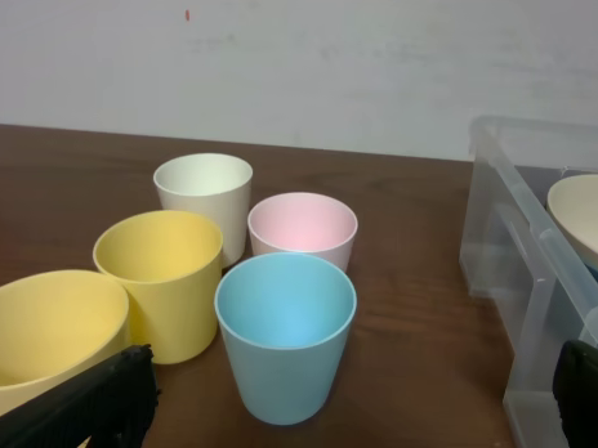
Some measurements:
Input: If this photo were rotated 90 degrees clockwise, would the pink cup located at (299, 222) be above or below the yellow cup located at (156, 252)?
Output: below
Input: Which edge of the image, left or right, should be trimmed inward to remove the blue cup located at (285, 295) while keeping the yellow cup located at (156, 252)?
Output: right
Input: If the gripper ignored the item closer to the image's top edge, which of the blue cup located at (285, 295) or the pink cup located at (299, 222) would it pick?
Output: the blue cup
